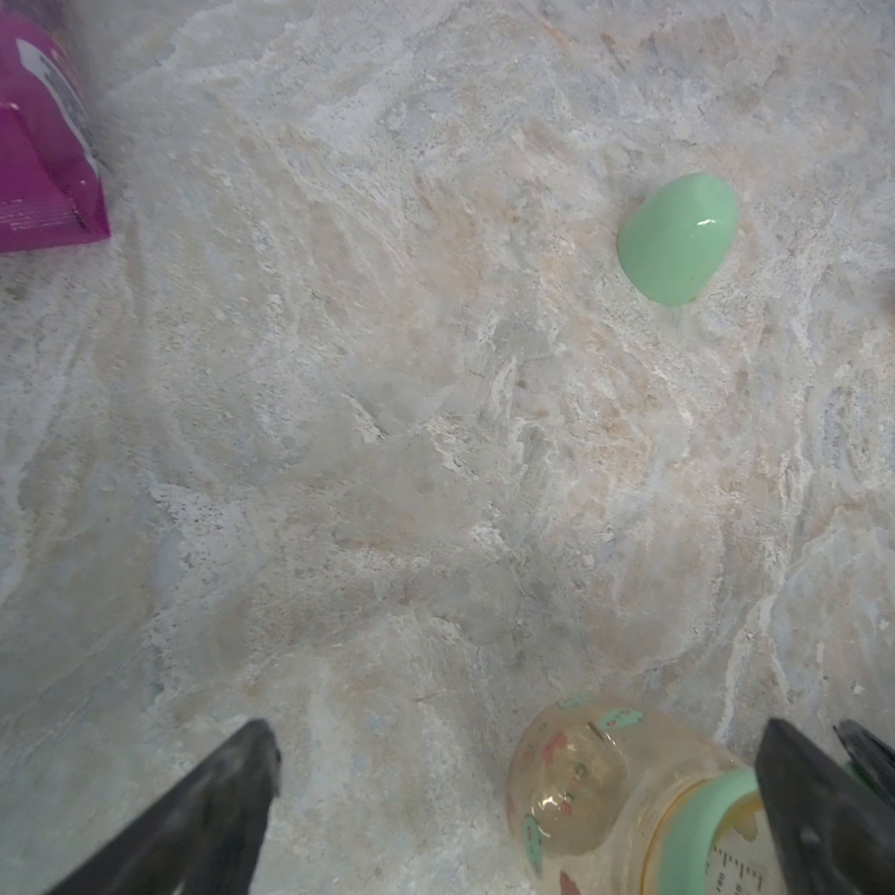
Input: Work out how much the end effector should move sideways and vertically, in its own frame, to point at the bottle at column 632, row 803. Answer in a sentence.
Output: The in-plane displacement from the gripper axis to the bottle at column 632, row 803 amounts to 0.030 m right and 0.053 m down.
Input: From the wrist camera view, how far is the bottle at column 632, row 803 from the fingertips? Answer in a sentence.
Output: The bottle at column 632, row 803 is located 0.064 m from the end effector's fingertips.
